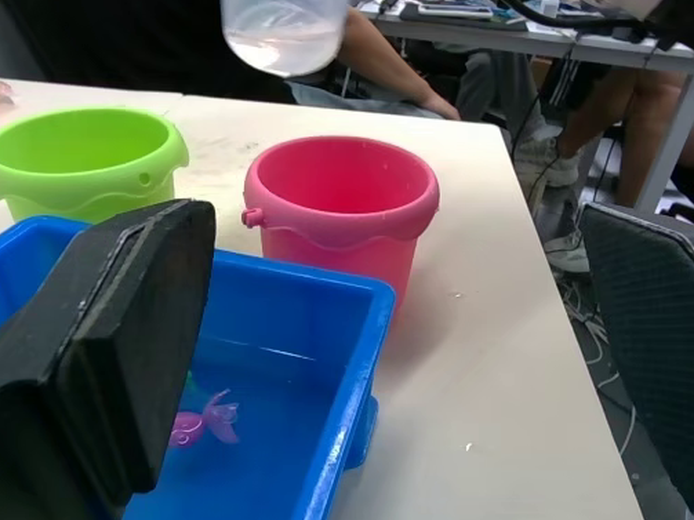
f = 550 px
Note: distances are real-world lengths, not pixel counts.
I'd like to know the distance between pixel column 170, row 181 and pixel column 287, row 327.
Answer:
13.9 cm
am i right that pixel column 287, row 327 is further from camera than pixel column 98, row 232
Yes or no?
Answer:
yes
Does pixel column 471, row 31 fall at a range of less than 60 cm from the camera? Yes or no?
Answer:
no
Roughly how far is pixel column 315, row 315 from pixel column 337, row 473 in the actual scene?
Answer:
9.1 cm
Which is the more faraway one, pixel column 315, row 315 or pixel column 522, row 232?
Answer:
pixel column 522, row 232
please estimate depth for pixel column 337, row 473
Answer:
18.1 cm
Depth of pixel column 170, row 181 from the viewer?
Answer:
34.2 cm
